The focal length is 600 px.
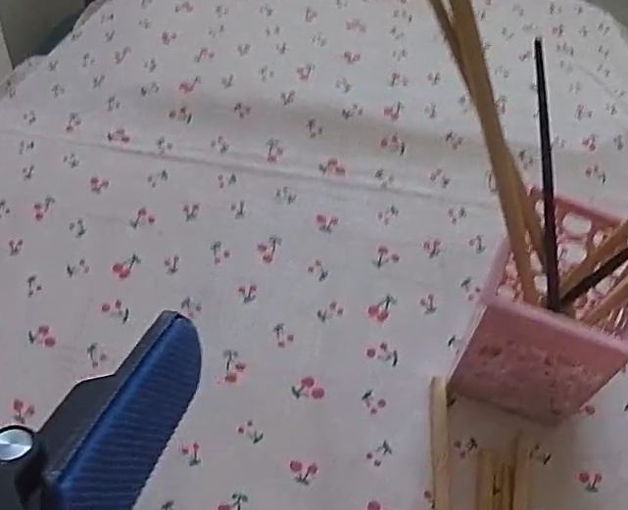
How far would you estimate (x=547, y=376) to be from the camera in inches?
10.53

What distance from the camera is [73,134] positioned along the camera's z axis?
1.321ft

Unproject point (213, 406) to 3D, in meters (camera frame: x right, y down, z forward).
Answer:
(-0.054, 0.079, 0.308)

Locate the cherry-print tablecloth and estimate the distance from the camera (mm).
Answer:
(213, 199), 380 mm

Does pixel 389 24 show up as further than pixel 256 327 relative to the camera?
Yes

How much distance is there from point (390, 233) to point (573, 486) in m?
0.187

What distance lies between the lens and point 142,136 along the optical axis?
15.89 inches

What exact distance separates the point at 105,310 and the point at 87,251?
43mm

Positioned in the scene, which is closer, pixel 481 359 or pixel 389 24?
pixel 481 359

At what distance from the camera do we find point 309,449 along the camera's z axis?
0.979 feet

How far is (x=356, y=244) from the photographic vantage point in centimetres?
36.8

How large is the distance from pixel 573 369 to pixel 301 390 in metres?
0.139

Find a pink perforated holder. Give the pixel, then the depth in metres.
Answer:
(551, 336), 0.238 metres

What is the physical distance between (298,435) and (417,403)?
0.215 feet

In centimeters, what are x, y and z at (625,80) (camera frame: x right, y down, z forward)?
(27.4, -15.1, 46.9)

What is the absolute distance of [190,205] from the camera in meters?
0.377

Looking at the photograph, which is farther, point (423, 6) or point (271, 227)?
point (423, 6)

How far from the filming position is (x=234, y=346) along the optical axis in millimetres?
328

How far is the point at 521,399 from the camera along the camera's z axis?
29.5cm
